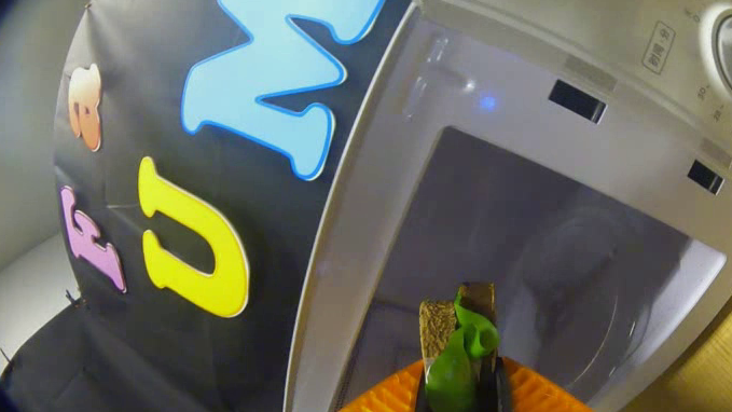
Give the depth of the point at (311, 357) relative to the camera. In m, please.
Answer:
About 0.188 m.
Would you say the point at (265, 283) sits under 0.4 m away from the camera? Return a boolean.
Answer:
False
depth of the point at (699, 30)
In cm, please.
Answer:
I'd estimate 5.5 cm.
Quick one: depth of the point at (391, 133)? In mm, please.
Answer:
I'd estimate 132 mm.
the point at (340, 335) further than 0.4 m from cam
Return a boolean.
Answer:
False
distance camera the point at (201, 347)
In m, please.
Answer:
Estimated at 0.714 m.
